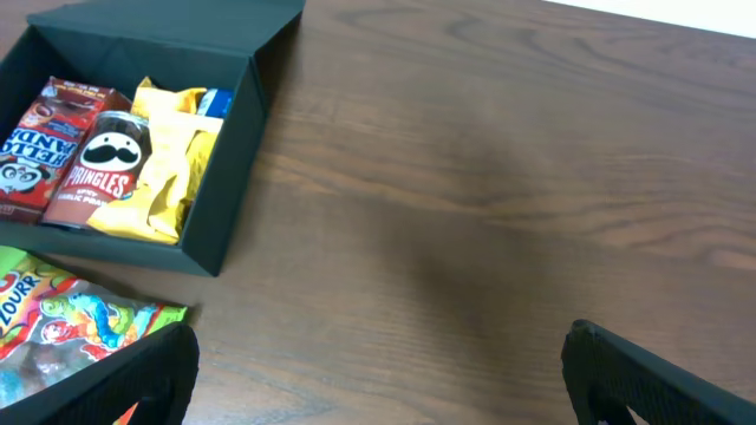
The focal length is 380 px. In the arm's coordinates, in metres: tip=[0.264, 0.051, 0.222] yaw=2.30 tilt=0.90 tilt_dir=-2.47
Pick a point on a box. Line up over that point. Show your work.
Box: pixel (230, 165)
Going straight down, the gripper lands at: (355, 388)
Gap right in the image ≈ -0.113 m
Gap up in the image ≈ 0.172 m
Image right, in the arm's axes = (cos(yaw), sin(yaw)) = (cos(2.30), sin(2.30)) = (-0.666, 0.746)
Image up, in the arm's axes = (-sin(yaw), cos(yaw)) = (-0.746, -0.666)
Move = gap right · image right + gap up · image up = -0.113 · (-0.666, 0.746) + 0.172 · (-0.746, -0.666) = (-0.053, -0.199) m
New position = tip + move = (0.264, 0.051) + (-0.053, -0.199) = (0.211, -0.148) m
Distance to move = √((-0.053)² + (-0.199)²) = 0.206 m
Already lined up (within 0.02 m)? 0.206 ≥ 0.02, so no
